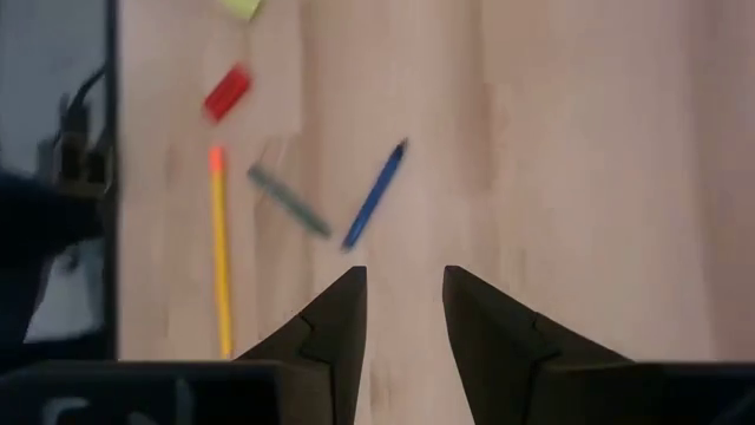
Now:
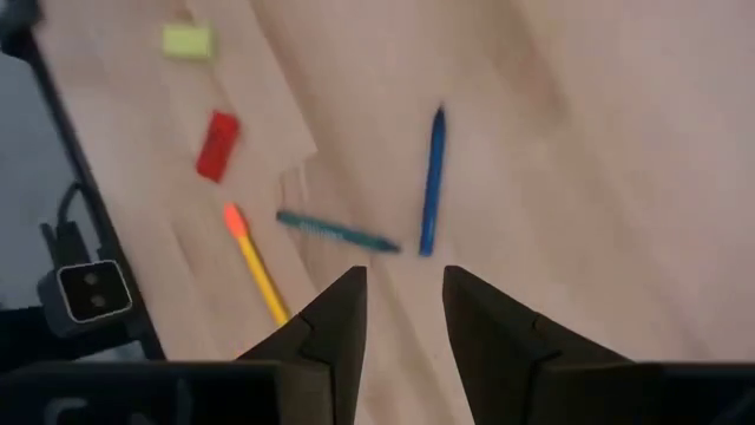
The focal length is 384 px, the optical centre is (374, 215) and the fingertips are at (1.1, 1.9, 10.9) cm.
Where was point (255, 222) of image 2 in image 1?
[232, 169]
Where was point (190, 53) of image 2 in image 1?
[237, 10]
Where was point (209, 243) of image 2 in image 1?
[189, 169]
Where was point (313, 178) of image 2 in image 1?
[290, 152]
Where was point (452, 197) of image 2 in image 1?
[384, 210]
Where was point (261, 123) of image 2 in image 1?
[269, 90]
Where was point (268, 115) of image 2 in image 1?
[276, 87]
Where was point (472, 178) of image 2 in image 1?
[404, 204]
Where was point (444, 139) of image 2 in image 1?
[397, 166]
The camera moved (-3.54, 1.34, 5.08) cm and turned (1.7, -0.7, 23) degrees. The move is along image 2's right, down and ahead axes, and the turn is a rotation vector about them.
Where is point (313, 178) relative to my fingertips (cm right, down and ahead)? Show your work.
Match in image 1: (290, 152)
Lens distortion: small
Corrected for the turn = (290, 152) rotated by (-1.7, 0.7, -23) degrees = (279, 200)
Shift in x = 279 - 313 = -34 px
Pixels from centre = 279 - 374 = -95 px
Depth = (focal length * move right - pixels from centre * move ahead) / shift = (384 * (-3.54) - (-95) * 5.08) / (-34) = (-1359.36 - (-482.6)) / (-34) = -876.76 / (-34) = 25.8 cm
Right of the camera = (x - centre x) * depth / focal length = (313 - 374) * 25.8 / 384 = -4.1 cm
Down from the camera = (y - centre y) * depth / focal length = (178 - 215) * 25.8 / 384 = -2.5 cm
Offset = (right, down, depth) - fingertips = (-4.1, -2.5, 25.8) - (1.1, 1.9, 10.9) = (-5.2, -4.4, 14.9) cm
If I closed now, would that point be between the fingertips? no
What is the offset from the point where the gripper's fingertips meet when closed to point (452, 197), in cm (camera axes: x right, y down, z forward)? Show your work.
Match in image 1: (384, 210)
Lens distortion: small
Corrected for the turn = (384, 210) rotated by (-1.7, 0.7, -23) degrees = (388, 217)
Shift in x = 388 - 452 = -64 px
Pixels from centre = 388 - 374 = 14 px
Depth = (focal length * move right - pixels from centre * move ahead) / shift = (384 * (-3.54) - 14 * 5.08) / (-64) = (-1359.36 - 71.12) / (-64) = -1430.48 / (-64) = 22.4 cm
Right of the camera = (x - centre x) * depth / focal length = (452 - 374) * 22.4 / 384 = 4.5 cm
Down from the camera = (y - centre y) * depth / focal length = (197 - 215) * 22.4 / 384 = -1.1 cm
Offset = (right, down, depth) - fingertips = (4.5, -1.1, 22.4) - (1.1, 1.9, 10.9) = (3.4, -3.0, 11.5) cm
If I closed now, would that point be between the fingertips? no
